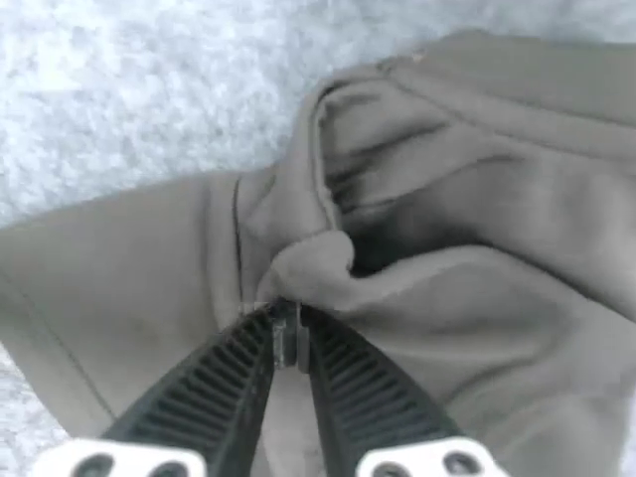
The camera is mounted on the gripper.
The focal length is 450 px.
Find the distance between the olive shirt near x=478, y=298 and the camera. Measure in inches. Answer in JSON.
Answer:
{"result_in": 5.0}
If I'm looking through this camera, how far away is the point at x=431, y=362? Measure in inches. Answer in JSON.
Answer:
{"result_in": 5.4}
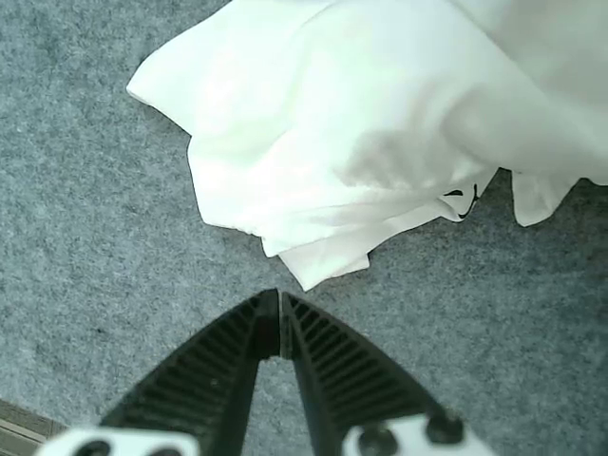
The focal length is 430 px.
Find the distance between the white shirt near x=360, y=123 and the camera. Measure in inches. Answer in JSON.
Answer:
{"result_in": 6.9}
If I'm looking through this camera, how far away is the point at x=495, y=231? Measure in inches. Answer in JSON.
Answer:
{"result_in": 8.6}
